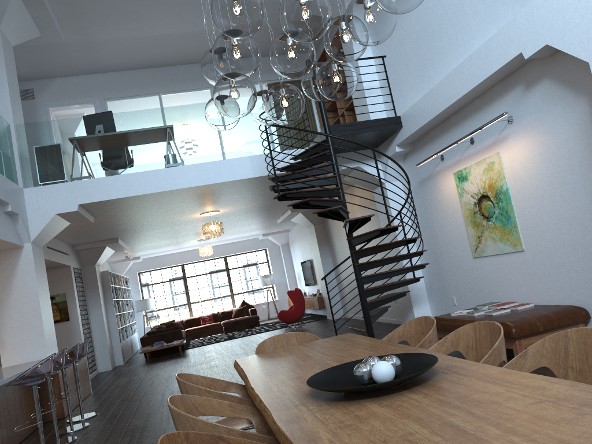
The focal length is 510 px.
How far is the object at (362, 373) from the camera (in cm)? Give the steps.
Opposite edges: (363, 362), (363, 384)
Real span ~ 9.9 cm
Span in pixels = 384 - 362 = 22 px
Distance from the camera = focal length * real span / span in pixels = 510 * 9.9 / 22 = 229.5 cm
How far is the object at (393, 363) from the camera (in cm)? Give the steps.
Opposite edges: (383, 356), (399, 373)
Real span ~ 10.7 cm
Span in pixels = sqrt((399 - 383)**2 + (373 - 356)**2) = 23 px
Distance from the camera = focal length * real span / span in pixels = 510 * 10.7 / 23 = 237.3 cm
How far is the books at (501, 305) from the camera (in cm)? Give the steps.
Opposite edges: (488, 307), (517, 303)
Real span ~ 35.7 cm
Span in pixels = sqrt((517 - 488)**2 + (307 - 303)**2) = 29 px
Distance from the camera = focal length * real span / span in pixels = 510 * 35.7 / 29 = 627.8 cm
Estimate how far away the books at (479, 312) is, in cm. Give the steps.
Opposite edges: (466, 314), (488, 310)
Real span ~ 25.9 cm
Span in pixels = sqrt((488 - 466)**2 + (314 - 310)**2) = 22 px
Distance from the camera = focal length * real span / span in pixels = 510 * 25.9 / 22 = 600.4 cm
